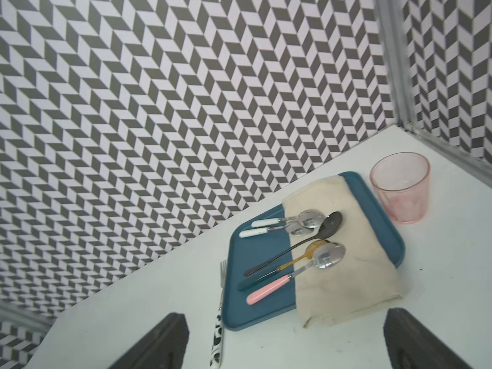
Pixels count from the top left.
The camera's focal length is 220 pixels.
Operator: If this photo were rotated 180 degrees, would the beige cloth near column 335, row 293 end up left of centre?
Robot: yes
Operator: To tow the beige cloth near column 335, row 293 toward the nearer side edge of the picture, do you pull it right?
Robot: yes
